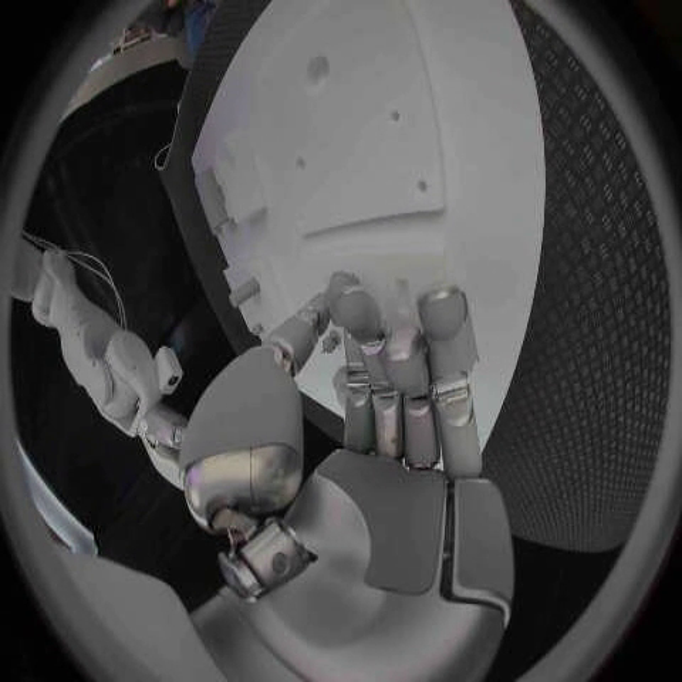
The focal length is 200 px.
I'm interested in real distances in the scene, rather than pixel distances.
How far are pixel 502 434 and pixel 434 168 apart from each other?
0.179 metres

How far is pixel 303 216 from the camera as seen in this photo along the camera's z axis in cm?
13.2

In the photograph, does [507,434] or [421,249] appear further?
[507,434]

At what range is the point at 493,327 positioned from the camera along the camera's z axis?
99 millimetres

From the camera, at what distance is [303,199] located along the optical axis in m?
0.124

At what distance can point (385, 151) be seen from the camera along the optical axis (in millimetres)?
79

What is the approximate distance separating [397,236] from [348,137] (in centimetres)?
5.4

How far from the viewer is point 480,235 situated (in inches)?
3.15

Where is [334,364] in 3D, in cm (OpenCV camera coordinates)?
(-1.2, 2.1, 22.8)

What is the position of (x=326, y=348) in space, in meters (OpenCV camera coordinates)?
(-0.017, 0.005, 0.183)

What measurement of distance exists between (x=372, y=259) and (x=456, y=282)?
53mm

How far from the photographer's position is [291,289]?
19.5 centimetres

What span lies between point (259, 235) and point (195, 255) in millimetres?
390

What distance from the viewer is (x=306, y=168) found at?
109mm

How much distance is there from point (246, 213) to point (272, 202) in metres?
0.026

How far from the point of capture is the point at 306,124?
3.65 inches

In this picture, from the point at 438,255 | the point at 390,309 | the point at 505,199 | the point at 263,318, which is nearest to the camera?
the point at 505,199

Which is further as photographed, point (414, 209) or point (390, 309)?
point (390, 309)

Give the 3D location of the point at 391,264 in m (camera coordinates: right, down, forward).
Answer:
(0.029, -0.038, 0.115)

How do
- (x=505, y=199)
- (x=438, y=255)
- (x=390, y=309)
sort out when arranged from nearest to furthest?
(x=505, y=199) → (x=438, y=255) → (x=390, y=309)

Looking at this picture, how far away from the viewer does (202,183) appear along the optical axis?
15.1 centimetres

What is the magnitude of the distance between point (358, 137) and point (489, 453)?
24.4 centimetres

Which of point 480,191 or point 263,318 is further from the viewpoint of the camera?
point 263,318
